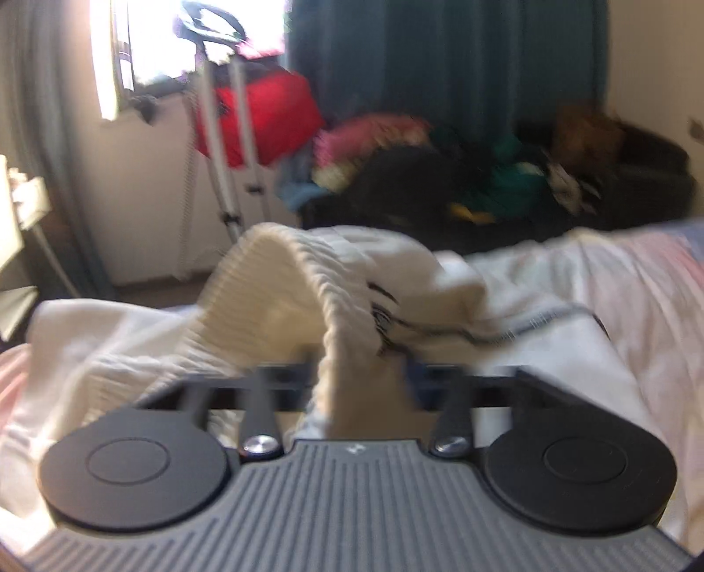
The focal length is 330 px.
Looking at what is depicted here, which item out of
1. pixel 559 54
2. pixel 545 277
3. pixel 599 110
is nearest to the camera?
pixel 545 277

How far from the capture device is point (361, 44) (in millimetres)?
966

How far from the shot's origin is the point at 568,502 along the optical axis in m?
0.04

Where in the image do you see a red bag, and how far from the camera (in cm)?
[260,115], 81.3 cm

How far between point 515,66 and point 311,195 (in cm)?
107.1

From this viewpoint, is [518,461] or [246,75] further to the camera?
[246,75]

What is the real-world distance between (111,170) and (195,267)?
62.1 centimetres

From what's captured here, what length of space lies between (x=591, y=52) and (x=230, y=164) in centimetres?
184.0

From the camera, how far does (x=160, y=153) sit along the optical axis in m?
1.11

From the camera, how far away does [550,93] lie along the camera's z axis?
3.901 ft

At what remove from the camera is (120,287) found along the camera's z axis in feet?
4.47

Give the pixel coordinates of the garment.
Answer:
[308, 286]

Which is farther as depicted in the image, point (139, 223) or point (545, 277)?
point (139, 223)

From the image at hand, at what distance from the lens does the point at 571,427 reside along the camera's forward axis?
0.177 ft

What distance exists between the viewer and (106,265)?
4.217 feet

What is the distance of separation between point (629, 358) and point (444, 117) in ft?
4.02

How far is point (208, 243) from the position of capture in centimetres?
134.8

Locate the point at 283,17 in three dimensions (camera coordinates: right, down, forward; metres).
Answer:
(-0.263, -0.912, 0.869)

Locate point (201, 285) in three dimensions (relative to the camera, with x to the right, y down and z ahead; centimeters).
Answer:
(-74.0, 4.8, 143.4)
